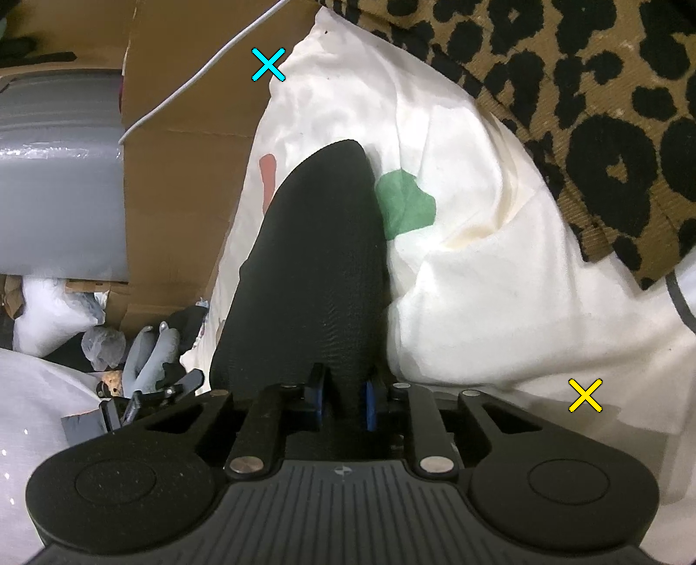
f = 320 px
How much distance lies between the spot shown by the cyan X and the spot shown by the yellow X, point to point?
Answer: 440 millimetres
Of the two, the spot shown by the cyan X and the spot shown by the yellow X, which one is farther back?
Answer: the spot shown by the cyan X
